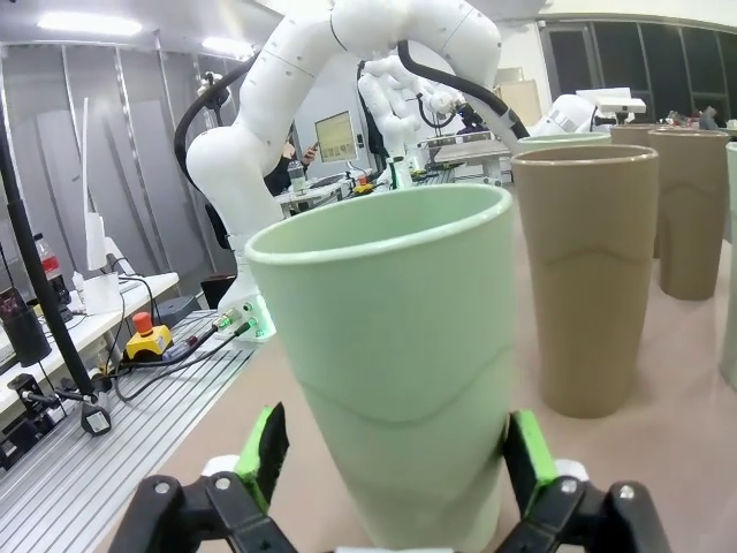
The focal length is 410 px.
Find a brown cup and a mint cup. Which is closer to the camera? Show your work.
Brown cup: pixel (587, 196), depth ≈ 17.7 cm
Mint cup: pixel (387, 290), depth ≈ 8.7 cm
Depths: 8.7 < 17.7
Closer: mint cup
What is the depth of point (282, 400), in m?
0.338
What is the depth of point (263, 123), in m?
0.653
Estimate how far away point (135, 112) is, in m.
3.424
